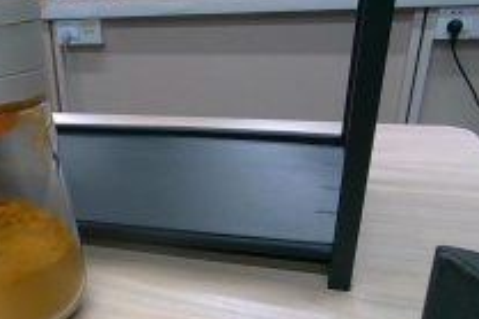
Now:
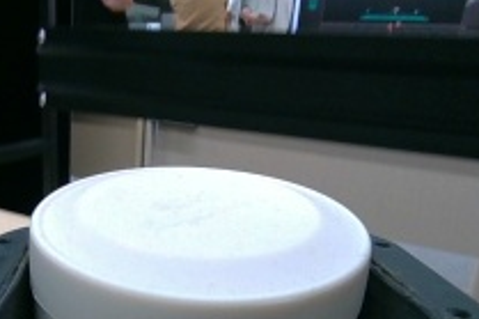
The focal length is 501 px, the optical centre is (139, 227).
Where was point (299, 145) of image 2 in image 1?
[203, 42]
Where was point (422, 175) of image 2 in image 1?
[317, 56]
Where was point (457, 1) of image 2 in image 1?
out of view
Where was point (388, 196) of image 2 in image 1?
[289, 81]
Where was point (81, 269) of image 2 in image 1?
moved
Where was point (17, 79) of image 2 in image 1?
out of view
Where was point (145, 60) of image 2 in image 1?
out of view
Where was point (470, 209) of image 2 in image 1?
hidden
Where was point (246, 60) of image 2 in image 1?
out of view
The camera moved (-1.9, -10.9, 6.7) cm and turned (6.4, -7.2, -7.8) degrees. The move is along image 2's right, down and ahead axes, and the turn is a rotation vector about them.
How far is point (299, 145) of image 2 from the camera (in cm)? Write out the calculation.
Same point in image 1: (203, 42)
Lens distortion: small
With the camera's turn undone = (203, 42) rotated by (-6.4, 7.2, 7.8) degrees = (286, 114)
Parallax in y = 114 - 145 = -31 px
Pixels from centre = 114 - 227 = -113 px
Depth = (focal length * move down - pixels from centre * move ahead) / parallax = (501 * (-10.9) - (-113) * 6.7) / (-31) = (-5460.9 - (-757.1)) / (-31) = -4703.8 / (-31) = 151.7 cm
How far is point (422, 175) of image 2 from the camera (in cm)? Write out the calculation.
Same point in image 1: (317, 56)
Lens distortion: small
With the camera's turn undone = (317, 56) rotated by (-6.4, 7.2, 7.8) degrees = (404, 139)
Parallax in y = 139 - 175 = -36 px
Pixels from centre = 139 - 227 = -88 px
Depth = (focal length * move down - pixels from centre * move ahead) / parallax = (501 * (-10.9) - (-88) * 6.7) / (-36) = (-5460.9 - (-589.6)) / (-36) = -4871.3 / (-36) = 135.3 cm
